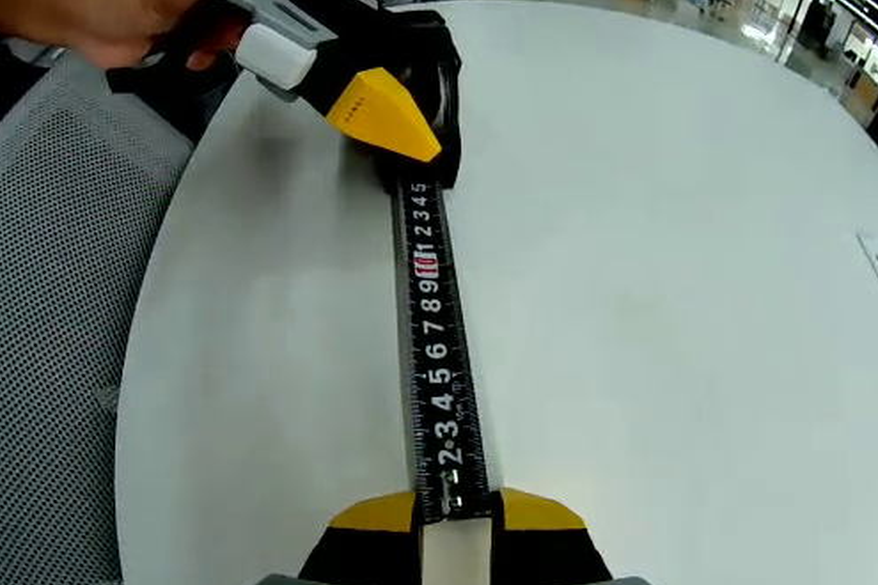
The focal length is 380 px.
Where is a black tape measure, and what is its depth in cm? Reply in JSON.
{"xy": [451, 483], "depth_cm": 10.6}
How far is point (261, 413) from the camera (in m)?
0.137
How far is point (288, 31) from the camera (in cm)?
11.0
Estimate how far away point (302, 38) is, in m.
0.113
